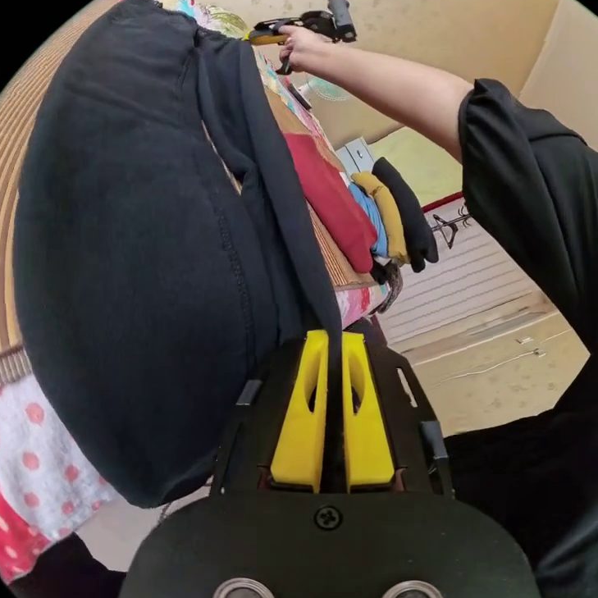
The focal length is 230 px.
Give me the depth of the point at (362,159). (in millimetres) around 2198 mm
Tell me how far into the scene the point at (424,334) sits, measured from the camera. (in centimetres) around 270.3 cm
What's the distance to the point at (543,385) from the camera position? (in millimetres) around 690 mm
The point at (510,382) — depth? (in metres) around 0.902 m
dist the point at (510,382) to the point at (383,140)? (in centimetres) around 270.4 cm
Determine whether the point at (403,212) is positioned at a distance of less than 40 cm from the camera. no
